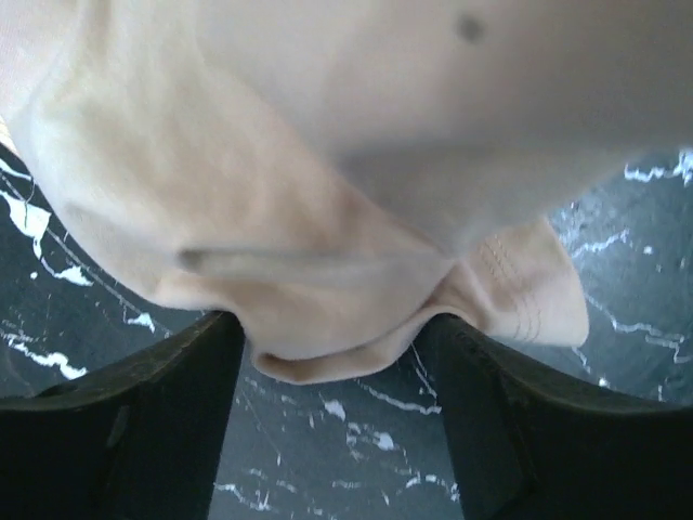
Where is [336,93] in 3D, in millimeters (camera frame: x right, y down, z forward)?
(-1, -50, 126)

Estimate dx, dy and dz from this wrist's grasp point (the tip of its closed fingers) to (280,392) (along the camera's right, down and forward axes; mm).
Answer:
(-20, 31, 14)

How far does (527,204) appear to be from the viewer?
0.130m

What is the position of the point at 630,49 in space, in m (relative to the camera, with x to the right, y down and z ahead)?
(0.079, -0.058, 0.114)

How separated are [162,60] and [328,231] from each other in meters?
0.077

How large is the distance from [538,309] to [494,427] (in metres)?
0.069

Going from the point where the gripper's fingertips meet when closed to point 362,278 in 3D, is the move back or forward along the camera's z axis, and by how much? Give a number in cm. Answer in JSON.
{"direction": "back", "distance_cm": 1.8}

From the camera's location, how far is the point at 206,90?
0.436 ft

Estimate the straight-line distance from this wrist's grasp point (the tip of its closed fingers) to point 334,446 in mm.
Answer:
54

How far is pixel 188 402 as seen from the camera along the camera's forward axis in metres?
0.092

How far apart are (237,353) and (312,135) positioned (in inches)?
2.81

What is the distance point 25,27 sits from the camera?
0.140 metres

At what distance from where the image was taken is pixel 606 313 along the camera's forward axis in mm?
143

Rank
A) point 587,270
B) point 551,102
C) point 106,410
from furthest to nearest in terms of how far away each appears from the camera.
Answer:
point 587,270 > point 551,102 > point 106,410

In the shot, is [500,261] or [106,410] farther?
[500,261]

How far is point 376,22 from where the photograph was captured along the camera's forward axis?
0.406 feet

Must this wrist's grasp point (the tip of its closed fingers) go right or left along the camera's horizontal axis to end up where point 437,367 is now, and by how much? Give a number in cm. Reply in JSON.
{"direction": "right", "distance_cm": 3.1}

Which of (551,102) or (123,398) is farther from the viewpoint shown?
(551,102)

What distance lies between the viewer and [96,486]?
0.062 meters

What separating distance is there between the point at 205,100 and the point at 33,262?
10.5 cm

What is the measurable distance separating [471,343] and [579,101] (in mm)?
75

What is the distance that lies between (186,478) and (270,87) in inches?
4.28

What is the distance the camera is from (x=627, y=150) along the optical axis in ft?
0.418

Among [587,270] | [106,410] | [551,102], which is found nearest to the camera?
[106,410]

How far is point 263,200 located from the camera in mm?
128

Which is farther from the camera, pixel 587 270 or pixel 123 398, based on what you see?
pixel 587 270

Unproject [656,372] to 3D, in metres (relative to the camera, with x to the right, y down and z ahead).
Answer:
(0.109, 0.037, 0.144)
